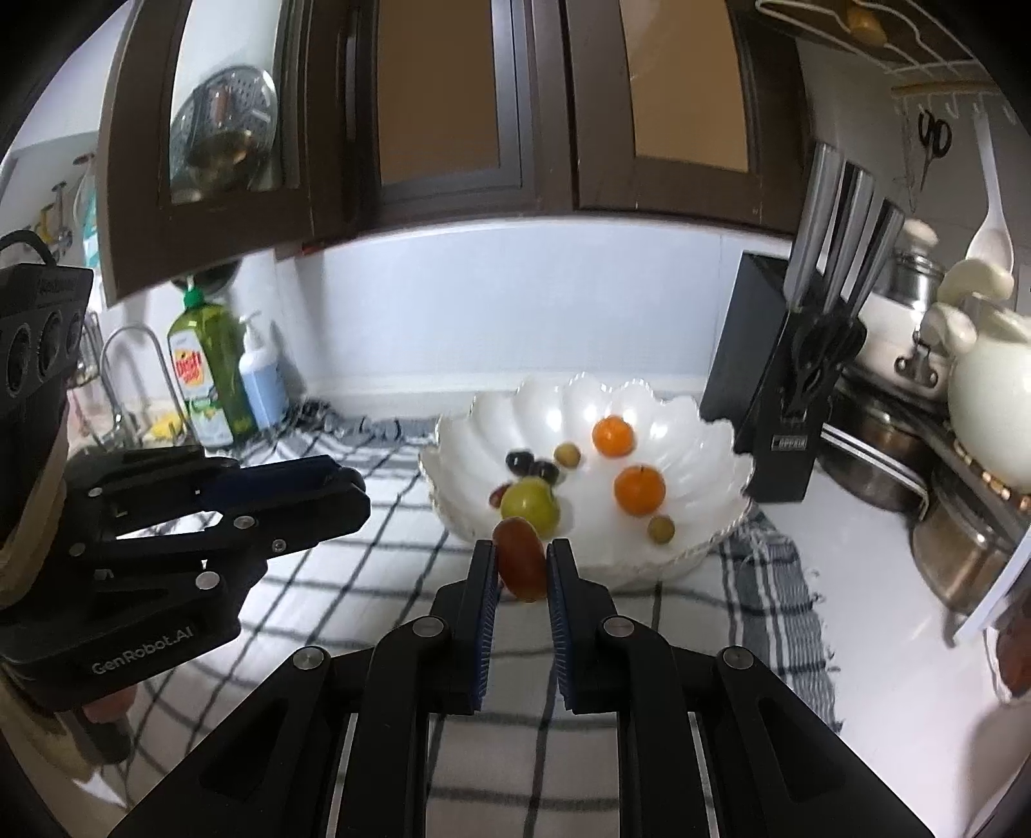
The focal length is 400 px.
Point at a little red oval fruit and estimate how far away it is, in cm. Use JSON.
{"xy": [519, 557], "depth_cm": 12.1}
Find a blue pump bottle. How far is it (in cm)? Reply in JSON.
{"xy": [260, 386], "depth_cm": 46.9}
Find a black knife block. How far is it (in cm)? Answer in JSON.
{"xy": [773, 386], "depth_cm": 29.6}
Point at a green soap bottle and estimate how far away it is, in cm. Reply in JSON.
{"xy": [205, 378], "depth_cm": 42.0}
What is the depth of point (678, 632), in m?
0.241
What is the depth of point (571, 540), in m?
0.322
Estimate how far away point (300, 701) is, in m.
0.053
